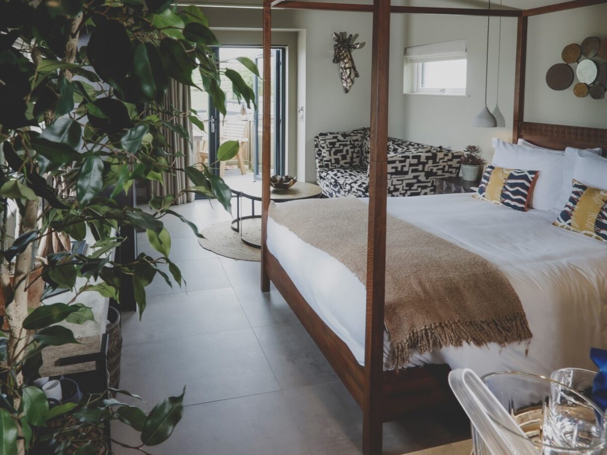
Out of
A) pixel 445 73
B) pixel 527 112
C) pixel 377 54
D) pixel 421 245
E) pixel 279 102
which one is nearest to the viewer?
pixel 377 54

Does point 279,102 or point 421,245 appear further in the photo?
point 279,102

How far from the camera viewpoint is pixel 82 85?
1.00 meters

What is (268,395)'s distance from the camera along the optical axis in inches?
114

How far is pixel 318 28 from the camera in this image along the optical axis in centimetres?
742

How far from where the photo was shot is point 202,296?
426cm

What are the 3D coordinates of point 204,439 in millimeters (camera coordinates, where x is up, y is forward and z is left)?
(-918, 2526, 429)

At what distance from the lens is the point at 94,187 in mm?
821

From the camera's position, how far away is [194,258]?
17.0 ft

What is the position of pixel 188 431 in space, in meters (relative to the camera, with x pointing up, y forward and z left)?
(-0.91, 2.58, 0.51)

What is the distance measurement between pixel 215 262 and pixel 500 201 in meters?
2.41

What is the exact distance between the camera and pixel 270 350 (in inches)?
134

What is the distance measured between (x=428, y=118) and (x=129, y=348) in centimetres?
463

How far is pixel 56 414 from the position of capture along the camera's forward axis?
992mm

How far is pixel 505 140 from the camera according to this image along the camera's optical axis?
5282 mm

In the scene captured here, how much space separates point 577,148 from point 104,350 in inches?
137

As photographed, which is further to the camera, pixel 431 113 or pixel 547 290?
pixel 431 113

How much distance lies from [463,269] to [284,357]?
122 centimetres

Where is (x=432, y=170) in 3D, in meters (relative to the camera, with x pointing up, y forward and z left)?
(0.57, 5.87, -1.29)

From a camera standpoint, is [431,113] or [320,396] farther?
[431,113]

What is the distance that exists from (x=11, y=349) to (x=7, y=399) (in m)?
0.13

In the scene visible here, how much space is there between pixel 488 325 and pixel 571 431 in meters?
1.63

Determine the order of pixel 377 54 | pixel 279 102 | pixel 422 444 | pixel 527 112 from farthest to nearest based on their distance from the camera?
pixel 279 102, pixel 527 112, pixel 422 444, pixel 377 54
